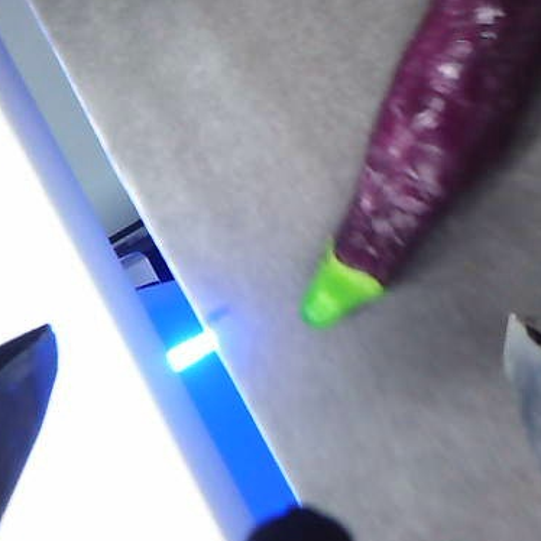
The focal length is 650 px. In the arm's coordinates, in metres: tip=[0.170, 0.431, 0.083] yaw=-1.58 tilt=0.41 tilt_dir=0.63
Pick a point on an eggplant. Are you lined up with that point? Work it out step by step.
Eggplant: at (467, 86)
Spot straight below the gripper: (336, 296)
Gap right in the image ≈ 0.034 m
Gap up in the image ≈ 0.056 m
Image right, in the arm's axes = (cos(yaw), sin(yaw)) = (cos(-1.58), sin(-1.58)) = (-0.009, -1.000)
Image up, in the arm's axes = (-sin(yaw), cos(yaw)) = (1.000, -0.009)
Move = gap right × image right + gap up × image up = 0.034 × (-0.009, -1.000) + 0.056 × (1.000, -0.009) = (0.056, -0.035) m
Goal = tip + move = (0.170, 0.431) + (0.056, -0.035) = (0.226, 0.396) m
Distance to move = √(0.056² + (-0.035)²) = 0.066 m
Lined up (within 0.02 m)? 0.066 ≥ 0.02, so no
